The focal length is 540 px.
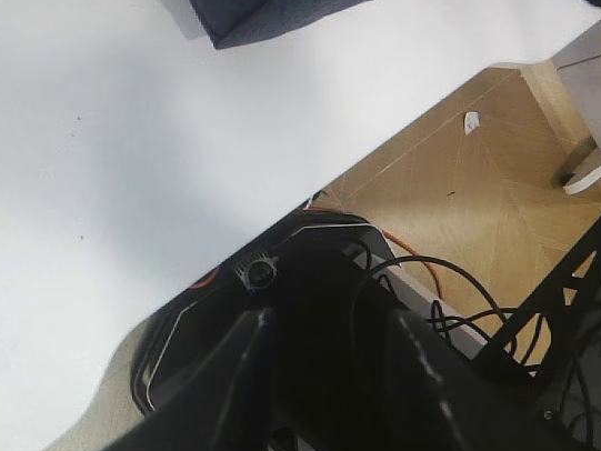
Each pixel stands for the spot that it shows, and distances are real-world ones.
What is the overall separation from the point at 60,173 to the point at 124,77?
0.064 meters

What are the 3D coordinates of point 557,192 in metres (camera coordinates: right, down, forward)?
(0.658, -0.084, 1.381)

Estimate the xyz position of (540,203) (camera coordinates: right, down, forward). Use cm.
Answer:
(60.8, -5.5, 136.6)

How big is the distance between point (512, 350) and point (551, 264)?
92.7cm

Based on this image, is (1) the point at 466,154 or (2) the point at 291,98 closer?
(2) the point at 291,98

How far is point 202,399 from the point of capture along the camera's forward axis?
0.274 feet

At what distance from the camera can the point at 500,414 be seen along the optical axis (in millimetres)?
78

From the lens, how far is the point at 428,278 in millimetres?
1280

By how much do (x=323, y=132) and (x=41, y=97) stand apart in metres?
0.161

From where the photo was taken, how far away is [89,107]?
304 millimetres

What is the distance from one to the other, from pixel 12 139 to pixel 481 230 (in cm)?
117.7

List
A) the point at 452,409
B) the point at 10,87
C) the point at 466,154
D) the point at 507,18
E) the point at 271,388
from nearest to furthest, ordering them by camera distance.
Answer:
the point at 452,409 < the point at 271,388 < the point at 10,87 < the point at 507,18 < the point at 466,154

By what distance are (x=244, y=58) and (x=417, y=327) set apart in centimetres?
25.8

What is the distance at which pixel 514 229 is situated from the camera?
4.412 feet

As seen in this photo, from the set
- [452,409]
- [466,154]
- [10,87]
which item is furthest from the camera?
[466,154]

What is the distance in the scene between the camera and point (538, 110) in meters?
1.344

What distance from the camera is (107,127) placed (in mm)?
307

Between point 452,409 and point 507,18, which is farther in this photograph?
point 507,18

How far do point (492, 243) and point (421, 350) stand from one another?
1.308m

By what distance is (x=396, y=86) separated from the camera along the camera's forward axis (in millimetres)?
363

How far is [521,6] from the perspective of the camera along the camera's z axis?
1.291 ft

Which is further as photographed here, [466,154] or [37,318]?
[466,154]

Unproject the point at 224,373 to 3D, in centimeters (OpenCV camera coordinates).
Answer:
(-1.2, 2.4, 9.1)
